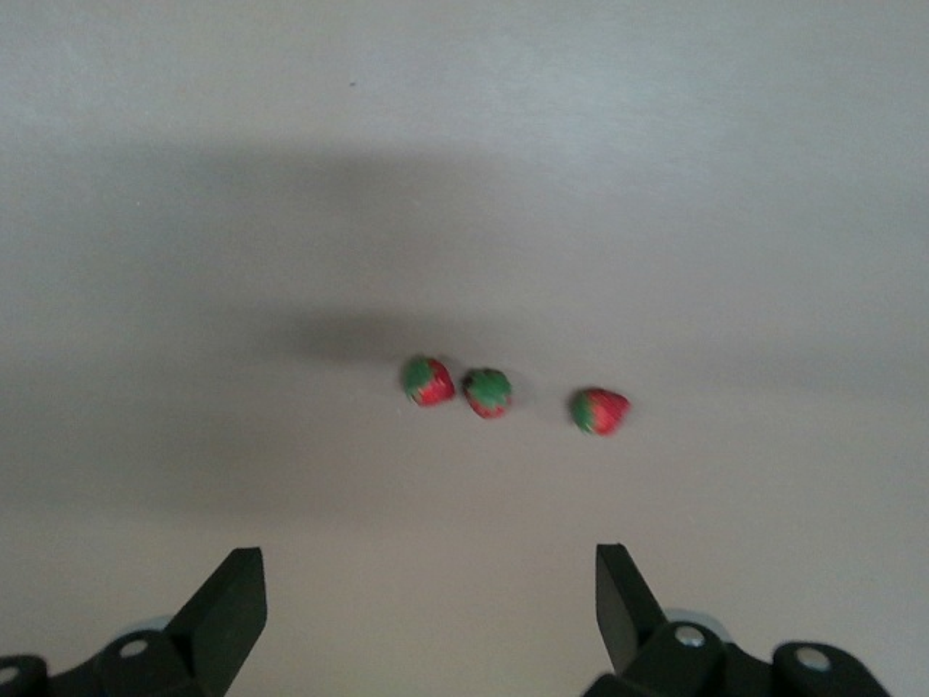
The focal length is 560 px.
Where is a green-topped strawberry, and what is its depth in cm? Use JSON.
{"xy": [488, 391], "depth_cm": 37.3}
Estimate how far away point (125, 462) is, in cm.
42.1
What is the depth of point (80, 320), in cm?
38.1
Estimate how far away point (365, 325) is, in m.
0.381
